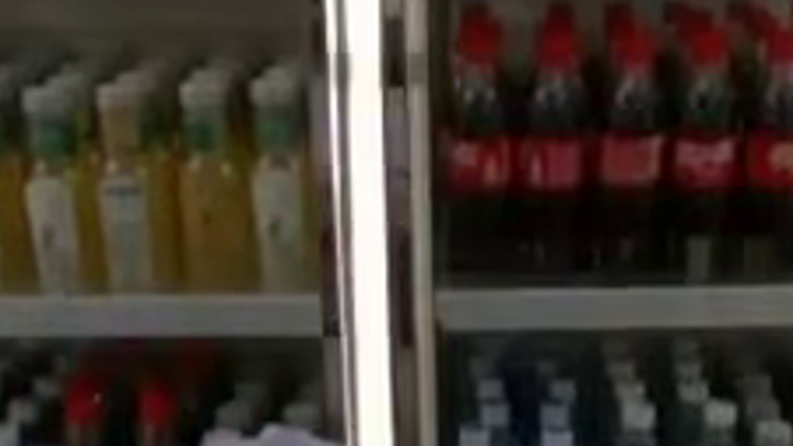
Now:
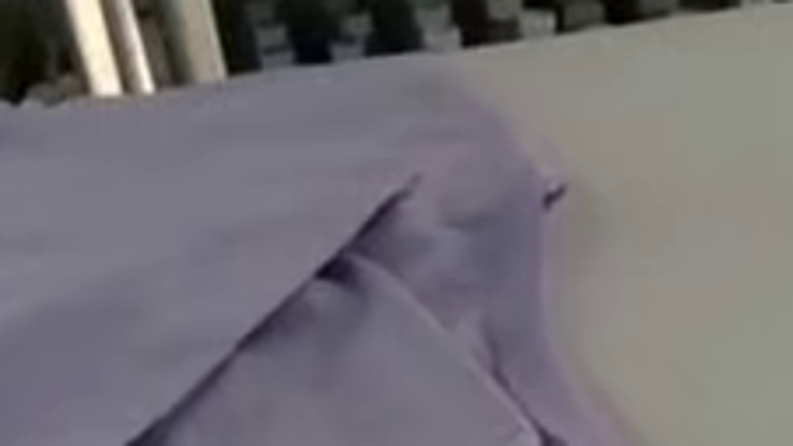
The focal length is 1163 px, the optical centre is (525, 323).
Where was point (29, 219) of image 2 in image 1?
out of view
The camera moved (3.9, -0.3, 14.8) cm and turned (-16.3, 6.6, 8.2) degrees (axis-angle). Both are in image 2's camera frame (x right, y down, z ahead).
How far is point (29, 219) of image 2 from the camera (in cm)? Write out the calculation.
Match in image 1: out of view, so can't triangulate
Depth by eye ≈ 35.8 cm
